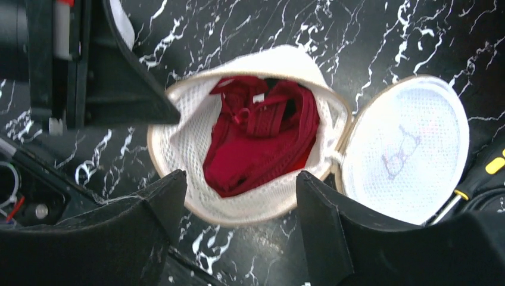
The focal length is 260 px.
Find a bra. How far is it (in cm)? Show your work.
Location: (262, 143)
Edges: (256, 187), (267, 84)
Size in pixels = √((267 − 256)² + (187 − 84)²) = 104 px
Real size ≈ 10.7 cm
Distance = focal length × real size ÷ size in pixels = 260 × 10.7 ÷ 104 = 26.8 cm
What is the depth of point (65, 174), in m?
0.37
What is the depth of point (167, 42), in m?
0.38
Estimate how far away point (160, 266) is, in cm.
10.8
